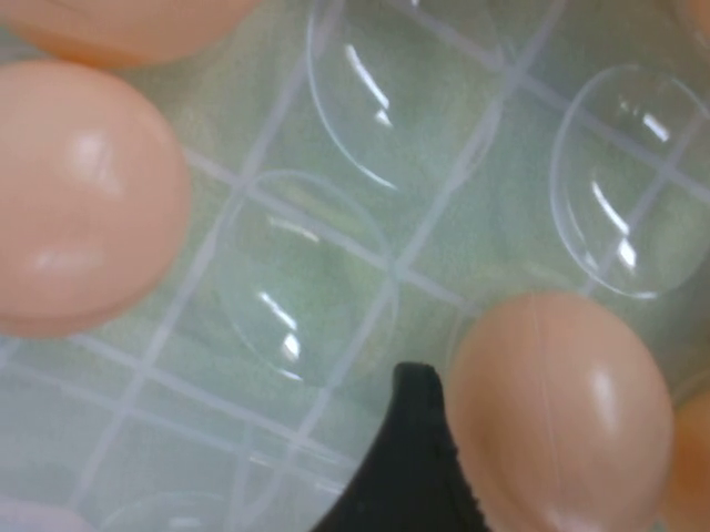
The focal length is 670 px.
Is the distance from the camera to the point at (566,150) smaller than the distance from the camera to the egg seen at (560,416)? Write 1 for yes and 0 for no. 0
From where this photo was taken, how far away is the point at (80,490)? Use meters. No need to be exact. 0.17 meters.
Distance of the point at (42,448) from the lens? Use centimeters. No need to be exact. 16 centimeters.
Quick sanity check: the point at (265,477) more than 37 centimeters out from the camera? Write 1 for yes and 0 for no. 0
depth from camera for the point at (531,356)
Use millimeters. 133 millimeters.
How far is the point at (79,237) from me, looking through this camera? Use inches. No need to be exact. 4 inches.
